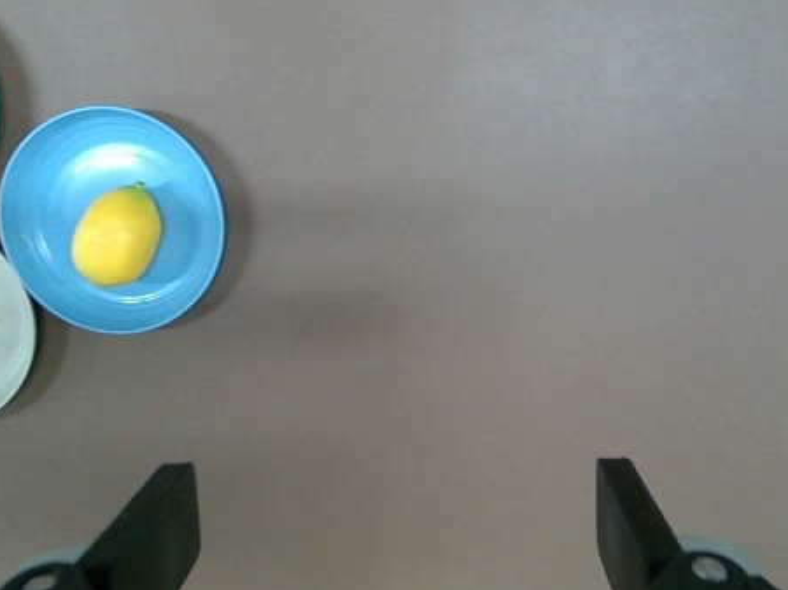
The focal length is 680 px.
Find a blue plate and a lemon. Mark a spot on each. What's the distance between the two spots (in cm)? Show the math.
Blue plate: pixel (86, 151), depth ≈ 59.7 cm
Lemon: pixel (118, 230), depth ≈ 54.8 cm
Gap in the image plane ≈ 8.6 cm
Depth gap = 59.7 − 54.8 = 4.9 cm
Distance = √(gap in the image plane² + depth gap²) = √(8.6² + 4.9²) = 9.9 cm
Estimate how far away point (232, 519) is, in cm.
65.7
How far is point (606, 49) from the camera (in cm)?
57.3
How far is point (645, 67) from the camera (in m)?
0.574
